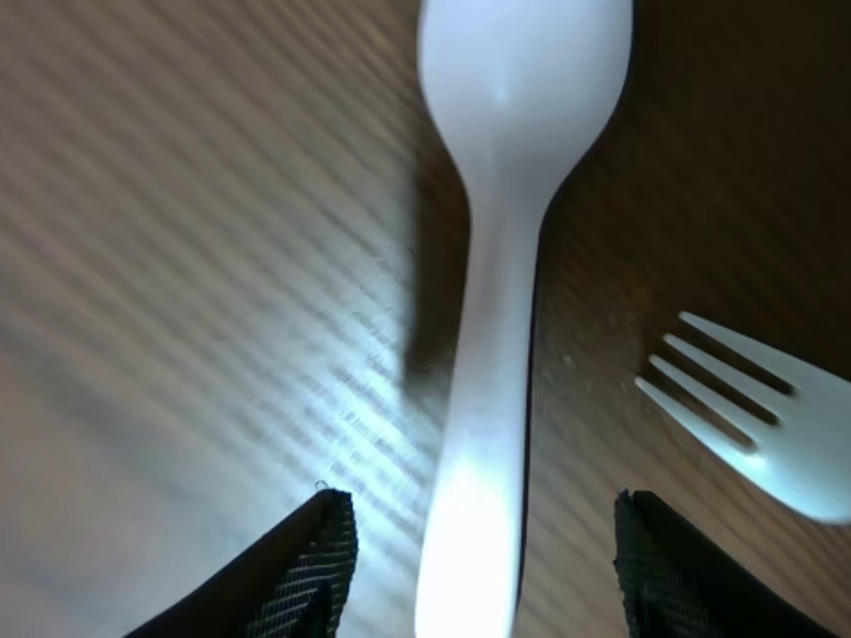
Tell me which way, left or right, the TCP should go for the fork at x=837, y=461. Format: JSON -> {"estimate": "right"}
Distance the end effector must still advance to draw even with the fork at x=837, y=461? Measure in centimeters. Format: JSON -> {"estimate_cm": 1.4}
